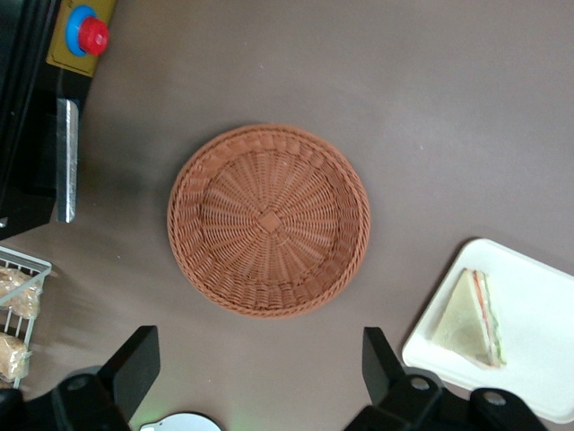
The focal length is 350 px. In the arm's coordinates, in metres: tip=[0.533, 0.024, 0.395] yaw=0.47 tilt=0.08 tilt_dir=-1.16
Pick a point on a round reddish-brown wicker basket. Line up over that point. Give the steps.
Round reddish-brown wicker basket: at (269, 220)
Spot straight below the gripper: (280, 195)
Gap right in the picture ≈ -0.018 m
Gap up in the picture ≈ -0.040 m
Picture right, in the arm's axes = (cos(yaw), sin(yaw)) = (cos(0.47), sin(0.47)) = (0.892, 0.453)
Picture up, in the arm's axes = (-sin(yaw), cos(yaw)) = (-0.453, 0.892)
Move = gap right · picture right + gap up · picture up = -0.018 · (0.892, 0.453) + (-0.040) · (-0.453, 0.892) = (0.002, -0.044) m
Target = tip + move = (0.533, 0.024) + (0.002, -0.044) = (0.535, -0.020) m
Length of the move = √(0.002² + (-0.044)²) = 0.044 m
Lined up before moving (within 0.02 m)? 0.044 ≥ 0.02, so no
